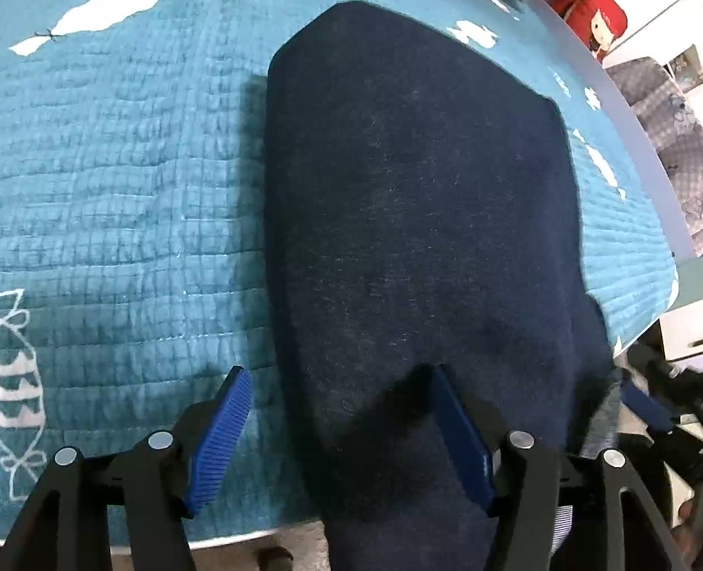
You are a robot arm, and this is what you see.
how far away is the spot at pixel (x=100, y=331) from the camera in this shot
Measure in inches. 4.3 inches
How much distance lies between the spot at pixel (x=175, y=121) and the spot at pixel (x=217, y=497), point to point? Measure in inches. 7.1 inches
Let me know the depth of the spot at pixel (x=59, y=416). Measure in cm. 8.9 centimeters
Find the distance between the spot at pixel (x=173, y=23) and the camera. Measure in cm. 17.0 centimeters
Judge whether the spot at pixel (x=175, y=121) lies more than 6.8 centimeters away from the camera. Yes
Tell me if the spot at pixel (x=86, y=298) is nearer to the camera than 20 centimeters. Yes
